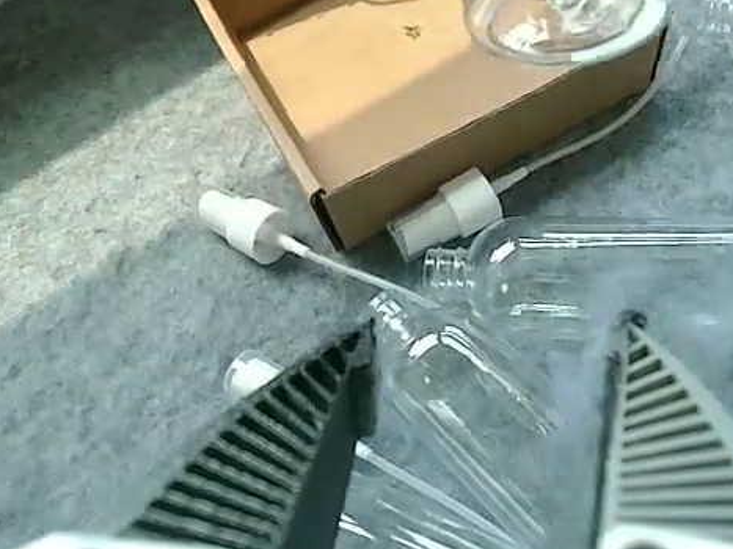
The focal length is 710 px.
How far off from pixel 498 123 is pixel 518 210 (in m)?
0.038

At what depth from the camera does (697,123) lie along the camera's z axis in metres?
0.277

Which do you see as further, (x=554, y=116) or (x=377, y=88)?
(x=377, y=88)

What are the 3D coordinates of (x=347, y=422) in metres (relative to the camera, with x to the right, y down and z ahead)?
(-0.003, 0.025, 0.121)

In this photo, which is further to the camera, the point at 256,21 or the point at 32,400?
the point at 256,21

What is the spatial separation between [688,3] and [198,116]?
0.758 ft

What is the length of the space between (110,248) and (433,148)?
15.3 centimetres

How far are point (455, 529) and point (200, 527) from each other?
159 millimetres

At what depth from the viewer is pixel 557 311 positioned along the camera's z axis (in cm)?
25.5

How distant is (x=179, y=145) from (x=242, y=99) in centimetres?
3.7

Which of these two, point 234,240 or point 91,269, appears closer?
point 234,240

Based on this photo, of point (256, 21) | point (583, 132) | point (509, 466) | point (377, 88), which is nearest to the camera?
point (509, 466)

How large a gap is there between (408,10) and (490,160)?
0.109m

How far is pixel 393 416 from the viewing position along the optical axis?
0.824 ft

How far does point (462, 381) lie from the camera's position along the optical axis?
0.251 metres

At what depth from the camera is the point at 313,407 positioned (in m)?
0.111

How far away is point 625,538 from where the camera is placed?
77 mm

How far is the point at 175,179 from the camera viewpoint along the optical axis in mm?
325

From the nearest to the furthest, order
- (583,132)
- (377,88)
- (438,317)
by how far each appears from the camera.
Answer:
(438,317), (583,132), (377,88)

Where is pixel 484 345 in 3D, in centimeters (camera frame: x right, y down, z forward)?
(4.2, 2.6, 25.5)

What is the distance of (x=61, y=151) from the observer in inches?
13.77

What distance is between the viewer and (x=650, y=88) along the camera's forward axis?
0.941ft

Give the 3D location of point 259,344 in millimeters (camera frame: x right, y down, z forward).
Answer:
(-41, 27, 276)
